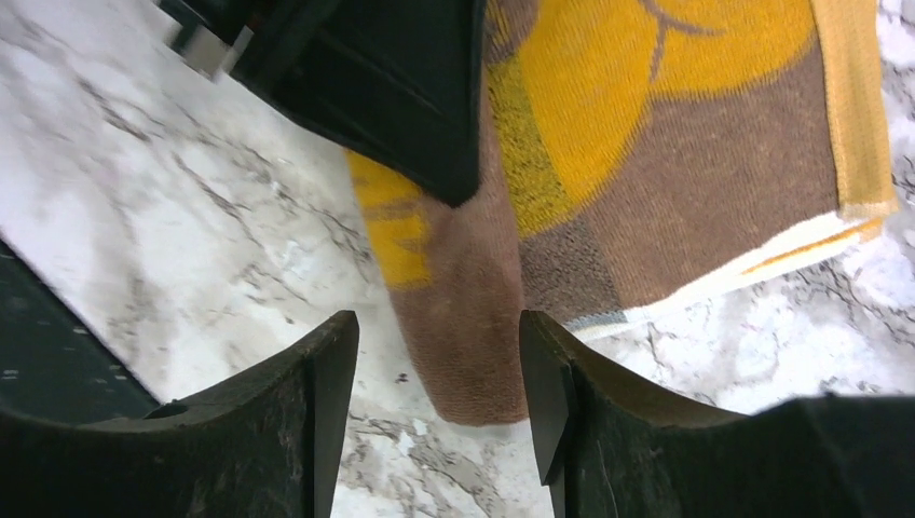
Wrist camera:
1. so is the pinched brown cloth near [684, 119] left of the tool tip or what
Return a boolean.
false
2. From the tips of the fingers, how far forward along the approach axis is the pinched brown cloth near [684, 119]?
Roughly 66 mm ahead of the tips.
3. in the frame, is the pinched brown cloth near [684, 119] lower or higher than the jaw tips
The pinched brown cloth near [684, 119] is higher in the frame.
